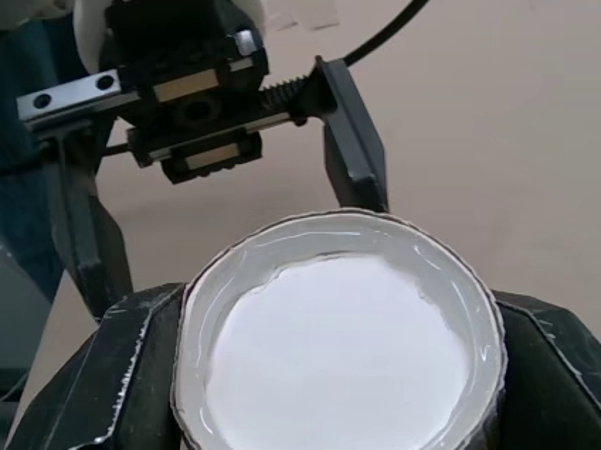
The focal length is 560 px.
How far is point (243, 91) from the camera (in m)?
0.181
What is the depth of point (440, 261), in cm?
9.3
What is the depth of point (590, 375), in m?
0.066
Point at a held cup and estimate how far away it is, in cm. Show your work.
Position in the image: (342, 348)
Edge pixels: (178, 350), (504, 382)
Span in pixels = sqrt((504 - 178)^2 + (382 - 350)^2) = 328 px
Physical span ≈ 4.9 cm
Distance = focal length * physical span / span in pixels = 560 * 4.9 / 328 = 8.4 cm
